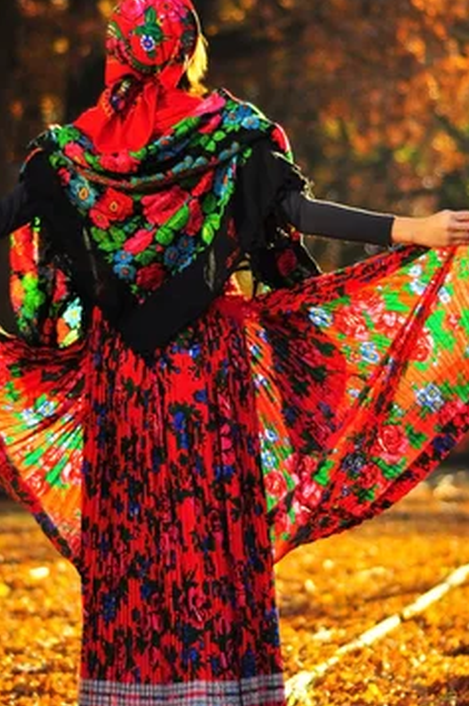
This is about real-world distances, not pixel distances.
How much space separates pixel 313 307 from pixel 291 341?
137 mm

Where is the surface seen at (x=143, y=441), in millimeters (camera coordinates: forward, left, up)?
(6566, 284, -278)

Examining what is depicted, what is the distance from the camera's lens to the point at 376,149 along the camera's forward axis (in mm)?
39367

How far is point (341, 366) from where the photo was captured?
717 centimetres

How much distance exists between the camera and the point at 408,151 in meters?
40.2

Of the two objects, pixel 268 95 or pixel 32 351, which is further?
pixel 268 95

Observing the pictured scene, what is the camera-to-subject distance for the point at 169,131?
6455mm

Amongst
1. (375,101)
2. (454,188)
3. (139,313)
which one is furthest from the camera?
(454,188)

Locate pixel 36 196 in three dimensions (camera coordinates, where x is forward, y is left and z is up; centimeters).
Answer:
(664, 63, 50)

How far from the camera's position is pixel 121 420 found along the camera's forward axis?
21.7ft

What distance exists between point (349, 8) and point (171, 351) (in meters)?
21.1

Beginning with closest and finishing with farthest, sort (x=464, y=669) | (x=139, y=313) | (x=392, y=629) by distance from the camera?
(x=139, y=313) → (x=464, y=669) → (x=392, y=629)

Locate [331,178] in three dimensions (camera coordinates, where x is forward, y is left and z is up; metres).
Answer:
(37.99, -1.75, 3.15)

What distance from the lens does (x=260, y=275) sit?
687 cm

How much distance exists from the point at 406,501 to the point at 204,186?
22.7 m

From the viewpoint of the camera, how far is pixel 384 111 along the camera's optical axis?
2912 cm

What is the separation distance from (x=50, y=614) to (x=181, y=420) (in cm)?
671

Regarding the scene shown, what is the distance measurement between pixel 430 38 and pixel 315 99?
9.17 ft

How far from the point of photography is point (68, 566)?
16.6m

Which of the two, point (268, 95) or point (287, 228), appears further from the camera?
point (268, 95)

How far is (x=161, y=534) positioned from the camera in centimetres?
653

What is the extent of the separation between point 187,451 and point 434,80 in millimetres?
22840

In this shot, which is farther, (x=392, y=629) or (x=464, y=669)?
(x=392, y=629)
